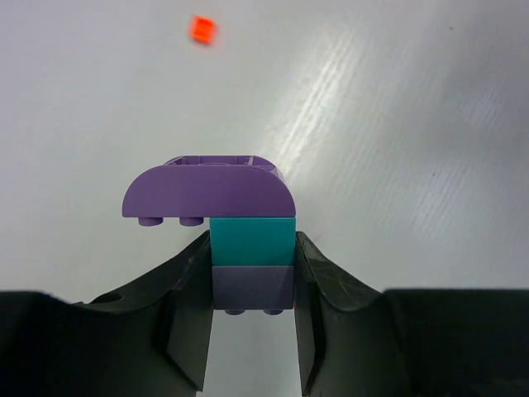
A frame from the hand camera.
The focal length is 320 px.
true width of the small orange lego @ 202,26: 2 centimetres
